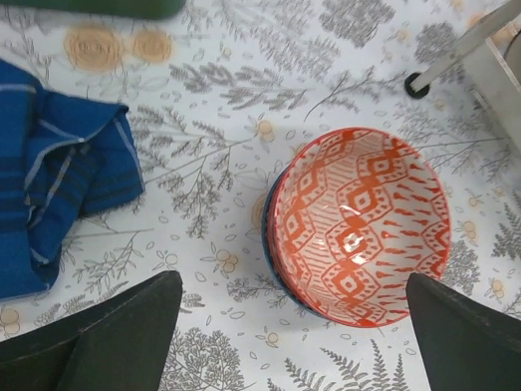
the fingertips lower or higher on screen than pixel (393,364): Higher
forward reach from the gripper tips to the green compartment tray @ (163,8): 22.7 cm
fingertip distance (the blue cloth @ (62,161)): 17.4 cm
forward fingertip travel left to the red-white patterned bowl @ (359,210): 10.8 cm
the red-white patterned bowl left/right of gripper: Right
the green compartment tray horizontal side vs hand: Left
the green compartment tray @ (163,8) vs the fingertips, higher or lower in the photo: Higher
